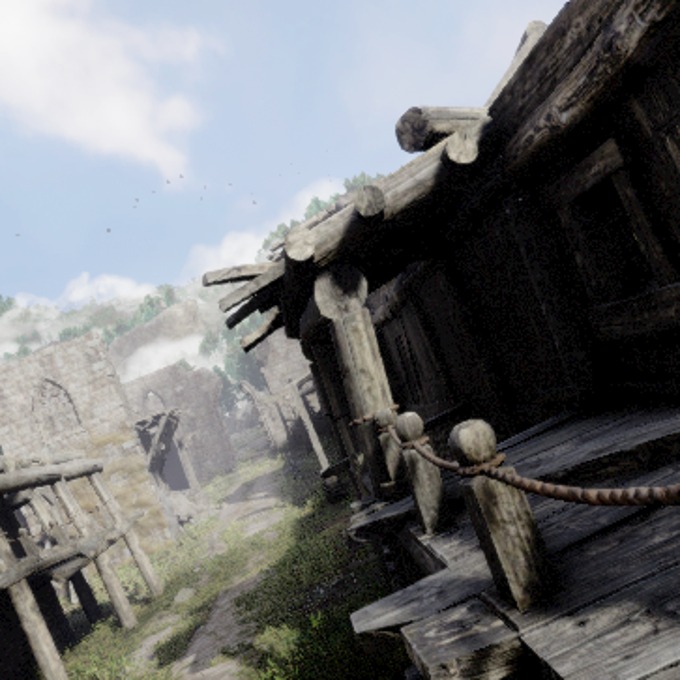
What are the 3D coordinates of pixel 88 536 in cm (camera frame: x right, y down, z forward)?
(-703, 548, 1595)

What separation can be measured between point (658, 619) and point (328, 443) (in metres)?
41.0

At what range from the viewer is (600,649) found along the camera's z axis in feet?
6.56

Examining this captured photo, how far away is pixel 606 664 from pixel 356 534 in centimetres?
307

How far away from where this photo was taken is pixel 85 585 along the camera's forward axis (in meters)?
18.9

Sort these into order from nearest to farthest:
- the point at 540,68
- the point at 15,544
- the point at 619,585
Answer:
the point at 619,585 → the point at 540,68 → the point at 15,544

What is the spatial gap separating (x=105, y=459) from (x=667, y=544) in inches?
1144

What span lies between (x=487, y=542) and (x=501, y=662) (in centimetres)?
46

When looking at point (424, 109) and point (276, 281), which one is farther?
point (276, 281)

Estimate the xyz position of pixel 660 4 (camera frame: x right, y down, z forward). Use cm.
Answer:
(178, -189, 362)

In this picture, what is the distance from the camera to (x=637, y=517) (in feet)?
9.53

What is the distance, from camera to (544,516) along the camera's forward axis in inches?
136

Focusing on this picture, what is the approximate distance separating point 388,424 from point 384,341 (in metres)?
9.97

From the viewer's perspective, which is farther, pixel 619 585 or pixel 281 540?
pixel 281 540

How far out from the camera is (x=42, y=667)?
38.9ft

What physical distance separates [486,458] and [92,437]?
28936mm

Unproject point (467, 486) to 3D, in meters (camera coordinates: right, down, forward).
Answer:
(0.53, 0.63, 2.60)

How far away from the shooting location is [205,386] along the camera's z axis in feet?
175

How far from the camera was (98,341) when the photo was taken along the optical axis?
2912cm

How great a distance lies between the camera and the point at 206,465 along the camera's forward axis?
51.8 meters

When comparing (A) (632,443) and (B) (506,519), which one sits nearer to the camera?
(B) (506,519)

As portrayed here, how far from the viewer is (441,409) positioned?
39.4ft

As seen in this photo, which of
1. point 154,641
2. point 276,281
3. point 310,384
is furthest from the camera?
point 310,384
